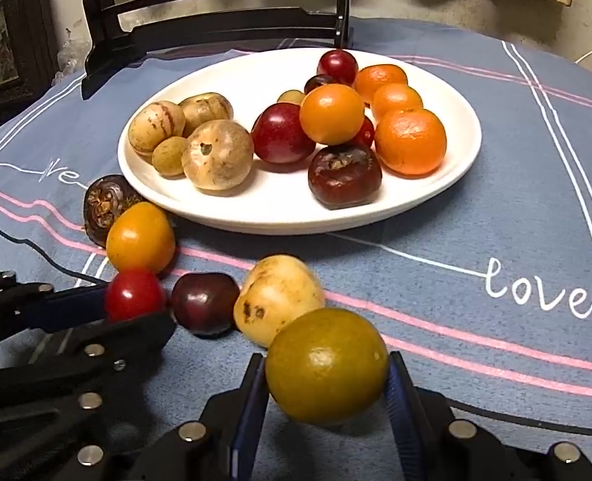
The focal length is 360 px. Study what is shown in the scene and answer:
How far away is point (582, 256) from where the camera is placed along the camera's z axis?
0.161 metres

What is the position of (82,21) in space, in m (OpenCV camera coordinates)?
(-0.892, -0.910, 1.074)

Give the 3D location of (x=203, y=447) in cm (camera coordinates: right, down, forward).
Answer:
(-2.2, 4.6, 6.9)

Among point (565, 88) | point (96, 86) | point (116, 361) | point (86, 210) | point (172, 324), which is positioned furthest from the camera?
point (96, 86)

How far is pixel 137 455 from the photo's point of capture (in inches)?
2.68

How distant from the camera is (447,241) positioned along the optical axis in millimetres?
182

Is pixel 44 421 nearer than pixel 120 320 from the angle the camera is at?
Yes

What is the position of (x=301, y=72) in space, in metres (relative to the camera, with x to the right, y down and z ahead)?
(0.003, -0.162, 0.319)

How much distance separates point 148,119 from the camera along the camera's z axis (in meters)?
0.210

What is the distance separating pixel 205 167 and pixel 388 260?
114 mm

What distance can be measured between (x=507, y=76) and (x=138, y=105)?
396 millimetres

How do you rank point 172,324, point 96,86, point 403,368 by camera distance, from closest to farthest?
point 403,368, point 172,324, point 96,86

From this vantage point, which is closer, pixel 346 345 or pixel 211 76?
pixel 346 345

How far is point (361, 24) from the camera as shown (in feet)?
1.544

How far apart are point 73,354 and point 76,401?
2.6 centimetres

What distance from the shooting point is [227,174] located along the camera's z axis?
19.6cm

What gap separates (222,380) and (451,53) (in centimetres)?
42.4

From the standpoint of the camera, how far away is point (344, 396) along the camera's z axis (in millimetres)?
92

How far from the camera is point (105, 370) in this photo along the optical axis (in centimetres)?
10.9

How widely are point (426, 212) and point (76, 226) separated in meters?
0.234

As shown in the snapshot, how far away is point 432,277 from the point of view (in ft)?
0.552

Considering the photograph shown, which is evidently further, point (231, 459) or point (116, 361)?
point (116, 361)

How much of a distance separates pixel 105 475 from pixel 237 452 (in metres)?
0.031
